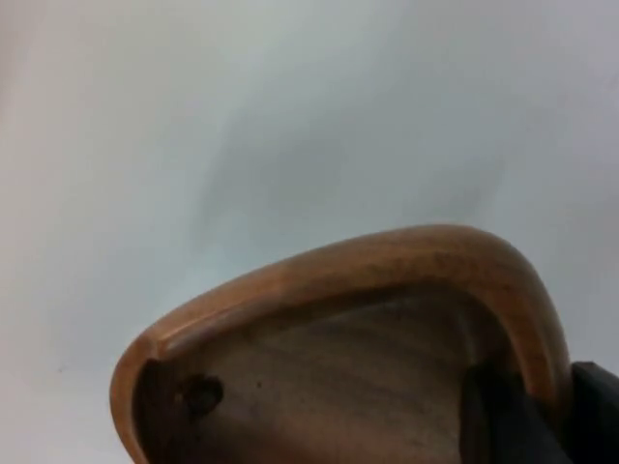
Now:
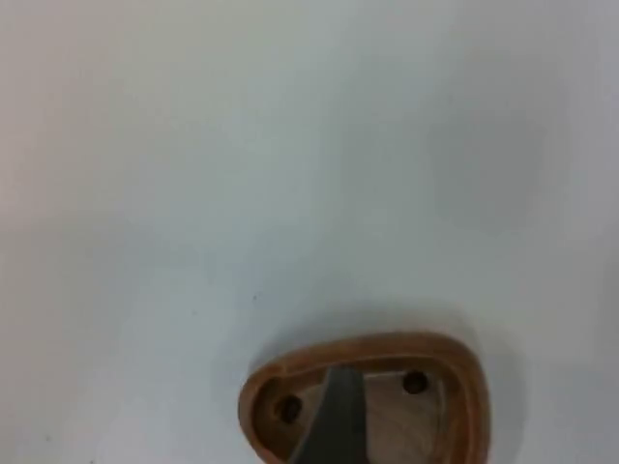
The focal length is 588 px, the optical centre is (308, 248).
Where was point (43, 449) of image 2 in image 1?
[77, 377]
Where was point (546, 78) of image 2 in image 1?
out of view
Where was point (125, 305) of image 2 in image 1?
[192, 247]
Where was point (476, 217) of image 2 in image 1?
[607, 235]
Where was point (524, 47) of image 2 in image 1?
out of view
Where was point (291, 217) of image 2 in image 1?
[402, 189]
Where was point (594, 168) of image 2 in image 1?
out of view
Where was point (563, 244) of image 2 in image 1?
out of view
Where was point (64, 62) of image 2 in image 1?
out of view
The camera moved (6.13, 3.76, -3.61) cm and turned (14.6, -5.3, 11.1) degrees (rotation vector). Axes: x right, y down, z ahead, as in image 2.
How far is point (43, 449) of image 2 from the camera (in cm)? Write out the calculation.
Same point in image 1: (77, 377)
Lens distortion: small
With the camera's turn undone = (77, 377) rotated by (-14.6, 5.3, -11.1) degrees = (163, 581)
Disparity in y = 581 - 449 = 132 px
Pixels from centre = 581 - 248 = 333 px
Depth = (focal length · move down - pixels from centre · move ahead) / disparity = (588 · 3.76 - 333 · (-3.61)) / 132 = (2210.88 - (-1202.13)) / 132 = 3413.01 / 132 = 25.9 cm
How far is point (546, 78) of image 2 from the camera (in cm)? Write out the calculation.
Same point in image 1: out of view, so can't triangulate
Depth ≈ 23.2 cm
